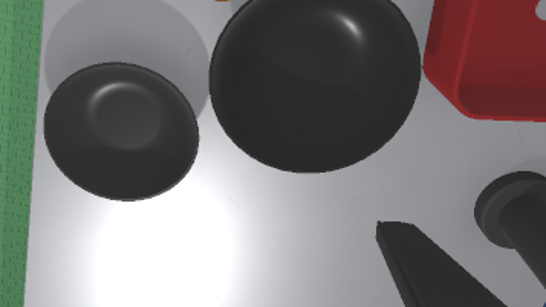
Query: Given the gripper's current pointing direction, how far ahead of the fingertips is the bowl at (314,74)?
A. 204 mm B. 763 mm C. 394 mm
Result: C
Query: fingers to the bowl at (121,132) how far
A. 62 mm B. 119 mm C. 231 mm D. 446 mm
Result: D
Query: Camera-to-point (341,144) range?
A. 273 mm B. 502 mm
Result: B
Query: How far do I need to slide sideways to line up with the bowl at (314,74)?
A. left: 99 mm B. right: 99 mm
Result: B
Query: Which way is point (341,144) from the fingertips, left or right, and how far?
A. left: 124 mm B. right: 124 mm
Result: B
